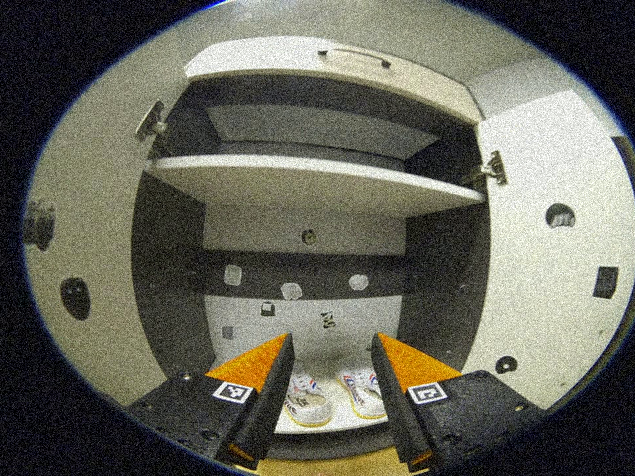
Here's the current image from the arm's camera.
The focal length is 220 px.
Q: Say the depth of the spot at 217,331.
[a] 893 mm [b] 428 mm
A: b
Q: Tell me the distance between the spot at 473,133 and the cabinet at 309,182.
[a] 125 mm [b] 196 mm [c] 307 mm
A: c
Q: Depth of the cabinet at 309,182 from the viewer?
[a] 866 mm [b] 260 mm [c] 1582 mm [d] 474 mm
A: b
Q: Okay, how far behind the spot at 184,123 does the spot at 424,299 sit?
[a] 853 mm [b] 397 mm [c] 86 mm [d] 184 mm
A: d
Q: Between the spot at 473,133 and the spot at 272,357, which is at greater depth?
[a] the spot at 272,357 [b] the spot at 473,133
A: b
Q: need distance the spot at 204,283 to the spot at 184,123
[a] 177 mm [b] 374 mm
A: b
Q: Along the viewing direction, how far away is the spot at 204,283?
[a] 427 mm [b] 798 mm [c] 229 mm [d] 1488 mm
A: a
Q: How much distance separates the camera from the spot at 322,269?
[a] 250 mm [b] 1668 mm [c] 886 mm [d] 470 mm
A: d
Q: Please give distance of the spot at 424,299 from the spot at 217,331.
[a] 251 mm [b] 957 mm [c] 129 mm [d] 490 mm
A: d
